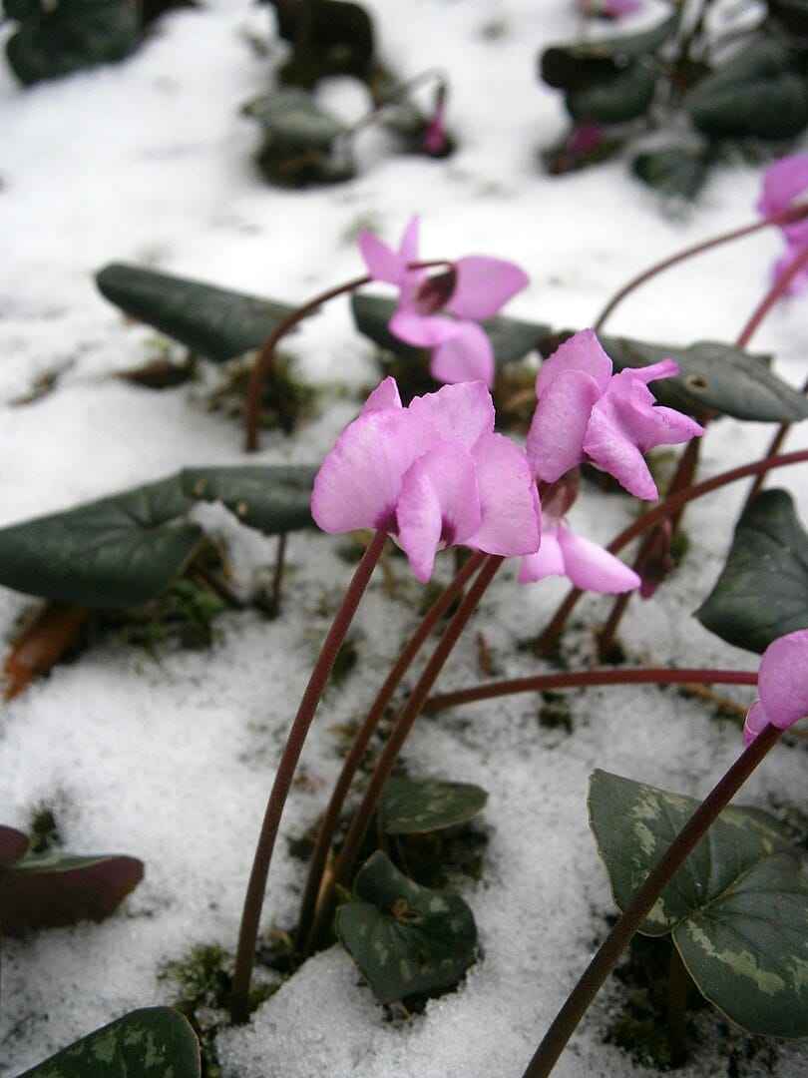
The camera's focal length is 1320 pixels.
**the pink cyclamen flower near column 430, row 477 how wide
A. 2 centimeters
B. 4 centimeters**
A.

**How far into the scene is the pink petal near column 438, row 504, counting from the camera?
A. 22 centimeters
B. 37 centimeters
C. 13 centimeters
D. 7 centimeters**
C.

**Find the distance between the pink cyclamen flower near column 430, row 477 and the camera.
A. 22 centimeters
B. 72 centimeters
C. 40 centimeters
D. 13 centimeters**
D.

